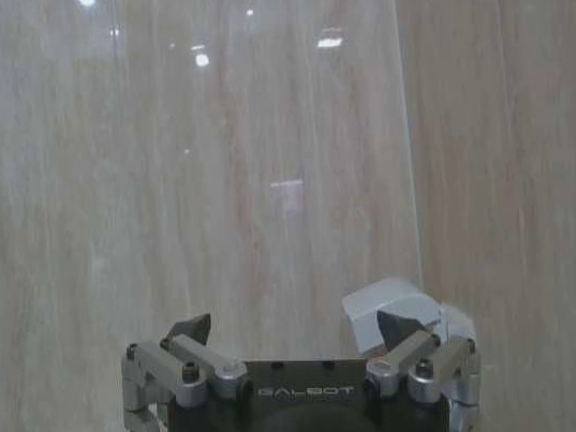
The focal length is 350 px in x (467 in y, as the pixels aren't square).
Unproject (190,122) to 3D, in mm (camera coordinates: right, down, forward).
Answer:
(-165, -118, 587)

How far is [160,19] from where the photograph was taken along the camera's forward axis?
0.600 meters

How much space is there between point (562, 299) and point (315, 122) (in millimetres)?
383

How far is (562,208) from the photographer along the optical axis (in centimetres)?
29.2

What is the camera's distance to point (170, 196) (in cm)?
58.0

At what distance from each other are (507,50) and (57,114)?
660mm

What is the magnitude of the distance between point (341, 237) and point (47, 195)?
1.634ft

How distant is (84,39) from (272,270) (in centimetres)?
44.6

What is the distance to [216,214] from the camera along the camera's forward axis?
22.72 inches

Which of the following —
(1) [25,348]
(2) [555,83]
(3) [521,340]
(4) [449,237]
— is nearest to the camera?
(2) [555,83]

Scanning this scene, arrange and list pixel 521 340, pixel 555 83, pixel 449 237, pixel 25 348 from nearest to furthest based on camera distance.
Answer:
pixel 555 83, pixel 521 340, pixel 449 237, pixel 25 348

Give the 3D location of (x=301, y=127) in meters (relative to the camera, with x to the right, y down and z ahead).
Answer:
(0.024, -0.111, 0.585)

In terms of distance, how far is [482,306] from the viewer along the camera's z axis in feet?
1.363

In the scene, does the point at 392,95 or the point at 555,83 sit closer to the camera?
the point at 555,83

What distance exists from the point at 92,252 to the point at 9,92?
0.854 feet

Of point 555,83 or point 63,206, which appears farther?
point 63,206

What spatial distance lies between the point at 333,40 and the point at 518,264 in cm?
38.8

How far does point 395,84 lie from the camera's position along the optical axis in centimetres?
58.8

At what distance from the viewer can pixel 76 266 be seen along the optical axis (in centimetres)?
57.4

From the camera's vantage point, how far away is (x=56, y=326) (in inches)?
22.34

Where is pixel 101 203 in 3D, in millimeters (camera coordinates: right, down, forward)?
(-314, -16, 580)

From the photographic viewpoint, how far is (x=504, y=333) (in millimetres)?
379

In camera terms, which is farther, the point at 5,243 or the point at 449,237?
the point at 5,243
